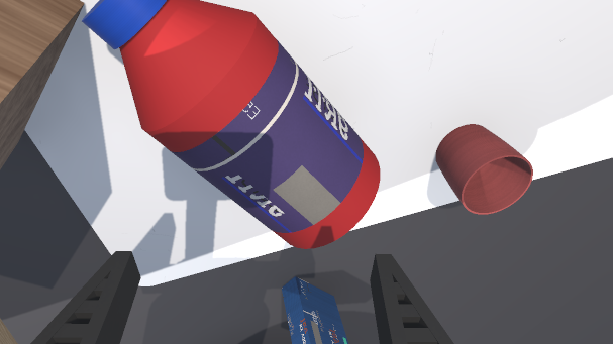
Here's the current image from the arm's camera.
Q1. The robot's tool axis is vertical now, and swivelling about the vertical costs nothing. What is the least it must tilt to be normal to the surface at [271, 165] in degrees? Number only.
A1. 5

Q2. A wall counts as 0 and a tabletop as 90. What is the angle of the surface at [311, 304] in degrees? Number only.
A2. 0

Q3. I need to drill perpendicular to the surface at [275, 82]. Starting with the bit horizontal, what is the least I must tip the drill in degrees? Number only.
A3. 42

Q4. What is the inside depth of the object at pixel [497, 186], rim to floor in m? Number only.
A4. 0.033

